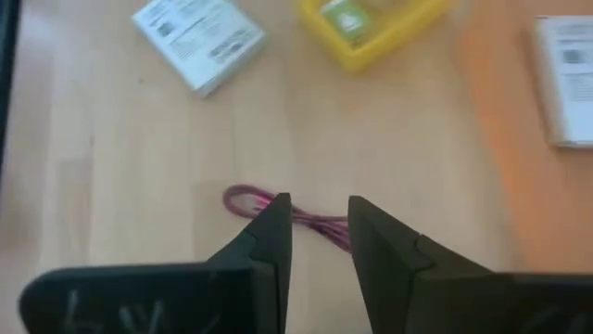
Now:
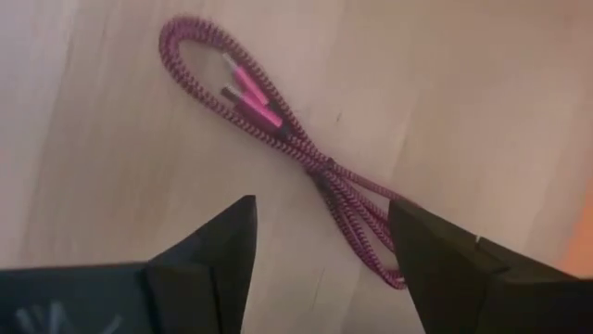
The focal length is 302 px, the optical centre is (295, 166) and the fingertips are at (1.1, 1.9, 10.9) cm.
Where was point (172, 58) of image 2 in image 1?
[229, 205]
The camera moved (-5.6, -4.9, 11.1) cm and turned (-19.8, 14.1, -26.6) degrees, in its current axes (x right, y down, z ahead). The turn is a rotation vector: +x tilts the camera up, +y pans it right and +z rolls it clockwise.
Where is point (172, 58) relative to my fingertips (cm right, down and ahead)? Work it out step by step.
Match in image 1: (229, 205)
Lens distortion: small, but the shift is too small to rely on once the turn is undone
Depth by eye: about 11.1 cm
Right of the camera = (x - centre x) * depth / focal length = (172 - 295) * 11.1 / 302 = -4.5 cm
Down from the camera = (y - centre y) * depth / focal length = (58 - 166) * 11.1 / 302 = -4.0 cm
Offset = (right, down, depth) - fingertips = (-4.5, -4.0, 11.1) - (1.1, 1.9, 10.9) = (-5.6, -5.9, 0.2) cm
Between the fingers? no
